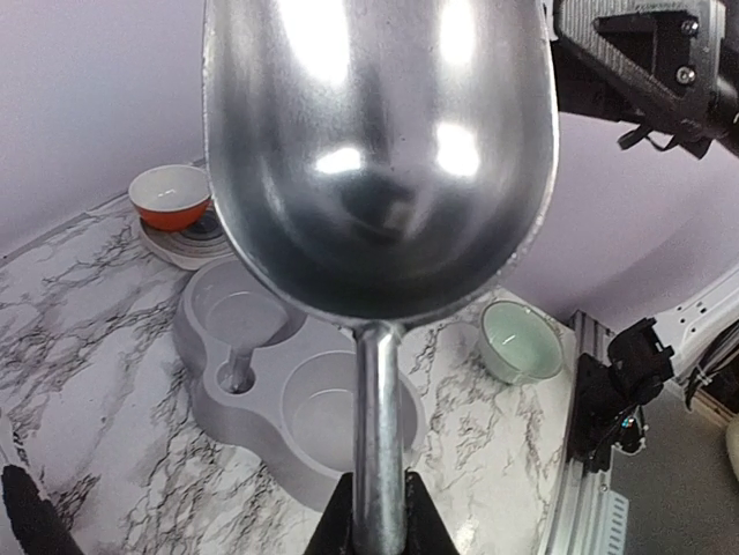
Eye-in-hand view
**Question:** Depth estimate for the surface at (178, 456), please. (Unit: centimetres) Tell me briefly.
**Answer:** Looks like 29.0 centimeters.

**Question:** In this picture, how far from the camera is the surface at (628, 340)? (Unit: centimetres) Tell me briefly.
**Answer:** Close to 40.2 centimeters.

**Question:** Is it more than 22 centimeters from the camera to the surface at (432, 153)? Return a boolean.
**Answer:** False

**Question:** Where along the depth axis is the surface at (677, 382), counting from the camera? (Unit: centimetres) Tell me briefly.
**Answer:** Roughly 58.7 centimeters.

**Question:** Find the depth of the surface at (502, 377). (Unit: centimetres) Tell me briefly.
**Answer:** Its depth is about 43.6 centimeters.

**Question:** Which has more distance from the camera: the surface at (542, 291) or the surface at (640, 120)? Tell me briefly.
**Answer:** That would be the surface at (542, 291).

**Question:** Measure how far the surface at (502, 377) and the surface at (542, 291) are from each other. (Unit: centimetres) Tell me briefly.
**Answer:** Just about 30.2 centimeters.

